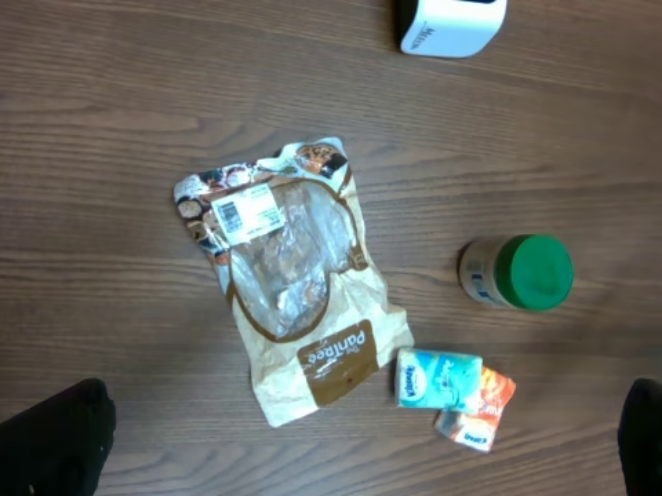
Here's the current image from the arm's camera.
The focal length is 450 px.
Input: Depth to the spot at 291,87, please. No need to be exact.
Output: About 41 cm from the camera.
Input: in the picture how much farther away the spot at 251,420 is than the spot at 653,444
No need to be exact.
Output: The spot at 251,420 sits 32 cm further back.
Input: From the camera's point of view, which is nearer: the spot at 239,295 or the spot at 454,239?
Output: Closer: the spot at 239,295
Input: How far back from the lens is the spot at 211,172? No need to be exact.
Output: Around 37 cm.
